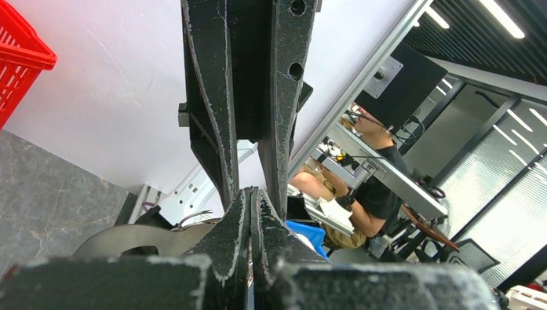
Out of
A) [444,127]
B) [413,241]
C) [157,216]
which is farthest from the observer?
[444,127]

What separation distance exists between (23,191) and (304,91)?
0.54 metres

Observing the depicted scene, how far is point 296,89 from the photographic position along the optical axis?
7.22 inches

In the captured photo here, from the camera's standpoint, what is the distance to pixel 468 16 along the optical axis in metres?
4.01

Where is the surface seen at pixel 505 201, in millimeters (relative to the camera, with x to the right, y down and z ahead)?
(2850, 570, 4289)

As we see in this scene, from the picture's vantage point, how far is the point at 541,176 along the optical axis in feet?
13.69

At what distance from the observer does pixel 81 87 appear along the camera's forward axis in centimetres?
74.1

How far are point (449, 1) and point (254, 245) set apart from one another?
15.671ft

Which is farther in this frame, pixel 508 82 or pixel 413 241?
pixel 508 82

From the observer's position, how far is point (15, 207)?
0.56 m

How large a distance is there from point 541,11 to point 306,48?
4067 millimetres

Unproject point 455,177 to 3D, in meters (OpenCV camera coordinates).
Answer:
(2.498, 0.313, 4.779)

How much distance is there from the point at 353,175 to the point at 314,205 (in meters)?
0.48

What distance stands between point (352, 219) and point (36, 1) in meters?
1.44

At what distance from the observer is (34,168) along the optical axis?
663 millimetres

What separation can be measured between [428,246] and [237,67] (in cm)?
424.6

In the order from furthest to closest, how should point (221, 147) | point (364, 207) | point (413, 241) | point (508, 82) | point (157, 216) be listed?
point (508, 82) → point (413, 241) → point (364, 207) → point (157, 216) → point (221, 147)

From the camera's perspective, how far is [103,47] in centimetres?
71.9

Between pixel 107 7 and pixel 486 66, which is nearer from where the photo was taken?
pixel 107 7

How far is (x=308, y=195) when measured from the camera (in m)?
1.50

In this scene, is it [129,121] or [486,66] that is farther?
[486,66]

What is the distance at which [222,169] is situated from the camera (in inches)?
6.85

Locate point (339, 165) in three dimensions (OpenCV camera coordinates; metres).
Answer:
(0.193, 0.032, 1.016)
